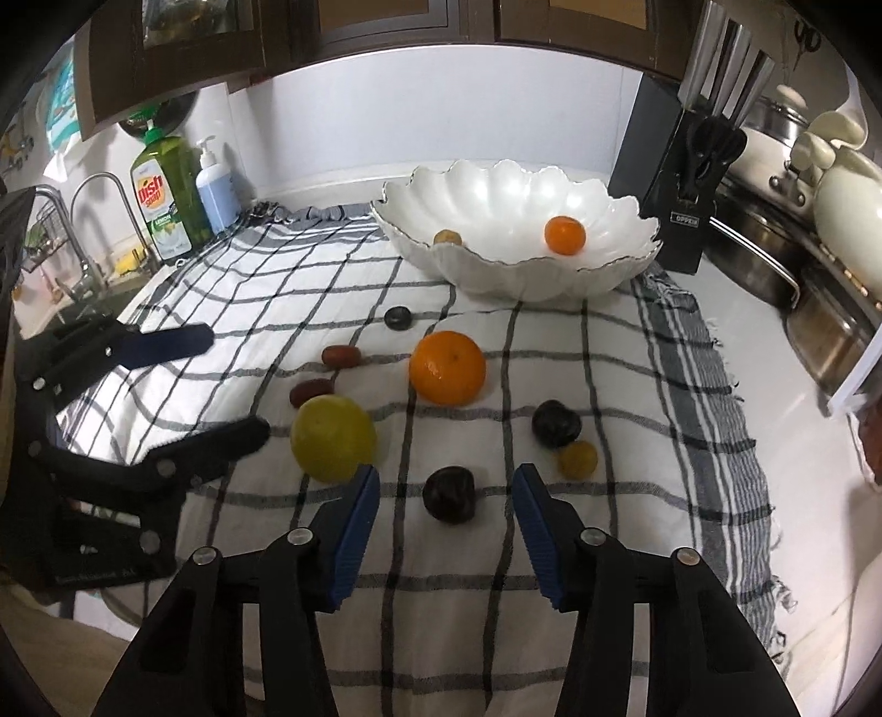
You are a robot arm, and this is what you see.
In a mirrored copy of the camera image, which side of the bottle near <219, 197> would the orange fruit near <448, 367> appear on: right or left?
Answer:
left
Which would a tape measure from the camera show a bigger reading for, the bottle near <219, 197> or the black knife block near <650, 162>?
Answer:
the bottle
If you rotated the image a full 360 degrees, which side of the orange fruit near <448, 367> would the bottle near <219, 197> be on, left or right?
Answer:
left
Does the bottle near <219, 197> fail to be nearer the camera than the black knife block near <650, 162>?
Answer:
yes
